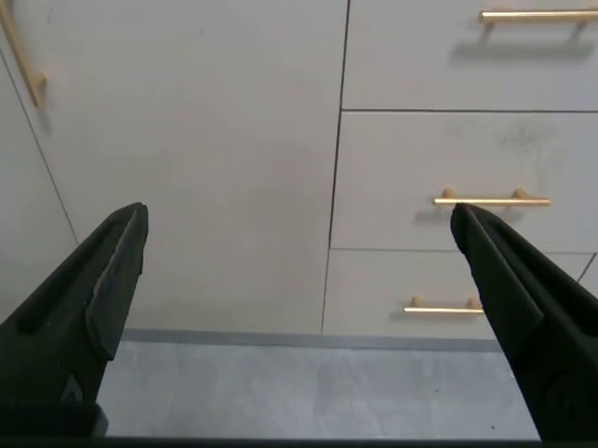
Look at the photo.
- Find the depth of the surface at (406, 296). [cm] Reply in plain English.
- The surface at (406, 296) sits 64.7 centimeters from the camera.
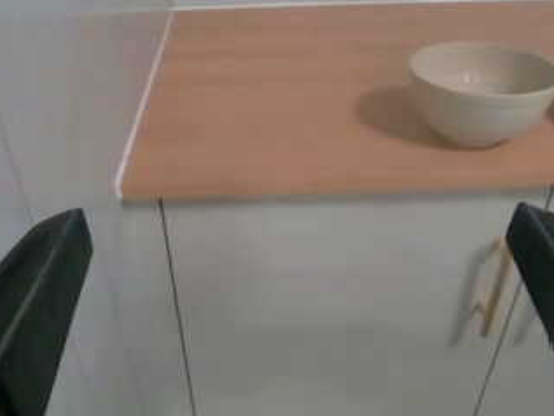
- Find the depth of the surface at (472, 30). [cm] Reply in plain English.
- The surface at (472, 30) sits 89.6 centimeters from the camera.
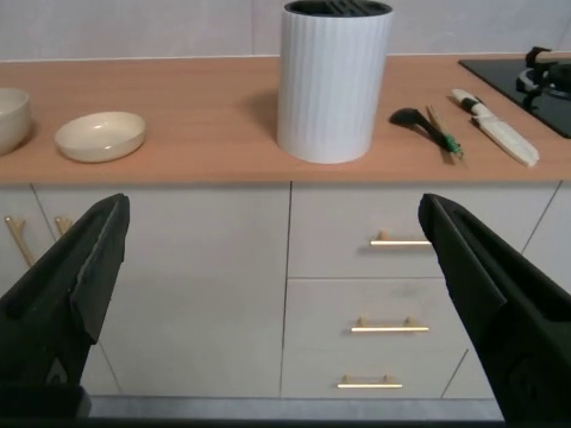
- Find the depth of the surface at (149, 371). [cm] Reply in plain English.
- The surface at (149, 371) sits 86.6 centimeters from the camera.
